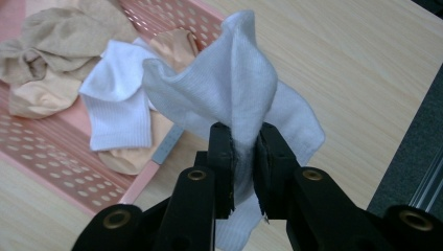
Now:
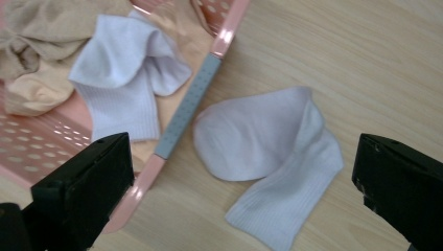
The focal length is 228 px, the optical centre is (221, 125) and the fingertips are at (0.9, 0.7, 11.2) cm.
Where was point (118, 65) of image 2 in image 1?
[121, 83]
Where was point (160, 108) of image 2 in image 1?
[153, 121]
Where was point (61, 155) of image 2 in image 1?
[62, 156]
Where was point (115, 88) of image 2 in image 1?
[117, 101]
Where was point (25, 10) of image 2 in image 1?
[42, 28]
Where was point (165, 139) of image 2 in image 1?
[161, 149]
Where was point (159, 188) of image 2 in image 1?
[147, 191]
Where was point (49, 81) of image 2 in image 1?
[54, 88]
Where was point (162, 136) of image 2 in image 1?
[157, 146]
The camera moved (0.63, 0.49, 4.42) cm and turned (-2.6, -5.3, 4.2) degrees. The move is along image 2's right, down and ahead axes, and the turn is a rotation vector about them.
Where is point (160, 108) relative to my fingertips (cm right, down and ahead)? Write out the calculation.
Same point in image 1: (153, 121)
Lens distortion: small
Corrected for the turn = (153, 121) rotated by (2.6, 5.3, -4.2) degrees = (175, 115)
Parallax in x = 175 − 160 = 15 px
Pixels from centre = 175 − 221 = -46 px
Depth = (focal length × move right − pixels from centre × move ahead) / parallax = (228 × 0.63 − (-46) × 4.42) / 15 = (143.64 − (-203.32)) / 15 = 346.96 / 15 = 23.1 cm
Right of the camera = (x − centre x) × depth / focal length = (160 − 221) × 23.1 / 228 = -6.2 cm
Down from the camera = (y − centre y) × depth / focal length = (108 − 125) × 23.1 / 228 = -1.7 cm
From the fingertips = (right, down, depth) − fingertips = (-6.2, -1.7, 23.1) − (0.9, 0.7, 11.2) = (-7.1, -2.4, 11.9) cm
Would the fingertips close on that exact spot? no
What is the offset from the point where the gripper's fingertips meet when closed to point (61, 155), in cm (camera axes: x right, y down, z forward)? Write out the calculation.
Same point in image 1: (62, 156)
Lens distortion: small
Corrected for the turn = (62, 156) rotated by (2.6, 5.3, -4.2) degrees = (94, 154)
Parallax in x = 94 − 61 = 33 px
Pixels from centre = 94 − 221 = -127 px
Depth = (focal length × move right − pixels from centre × move ahead) / parallax = (228 × 0.63 − (-127) × 4.42) / 33 = (143.64 − (-561.34)) / 33 = 704.98 / 33 = 21.4 cm
Right of the camera ≈ -15.2 cm
Down from the camera ≈ 2.9 cm
From the fingertips = (right, down, depth) − fingertips = (-15.2, 2.9, 21.4) − (0.9, 0.7, 11.2) = (-16.1, 2.2, 10.2) cm
Would the fingertips close on that exact spot? no
